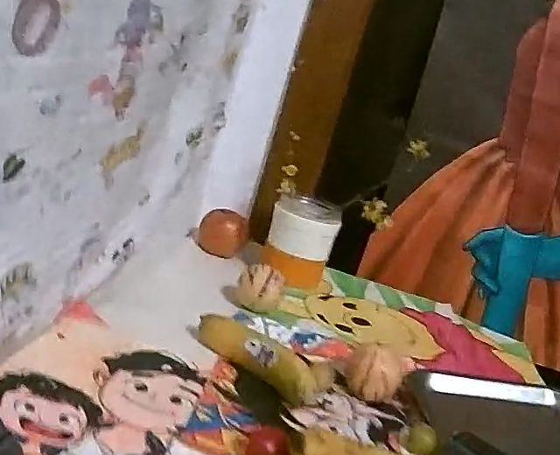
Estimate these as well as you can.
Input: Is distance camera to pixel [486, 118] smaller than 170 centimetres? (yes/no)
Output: Yes.
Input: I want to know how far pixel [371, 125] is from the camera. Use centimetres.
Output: Around 106.8 centimetres.
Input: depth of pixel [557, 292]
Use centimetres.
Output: Somewhere near 107.4 centimetres.
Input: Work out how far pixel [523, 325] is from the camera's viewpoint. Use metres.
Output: Estimated at 1.094 metres.
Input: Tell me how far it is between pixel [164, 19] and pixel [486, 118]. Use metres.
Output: ~0.729 metres
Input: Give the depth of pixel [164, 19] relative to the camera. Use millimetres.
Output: 447 millimetres.
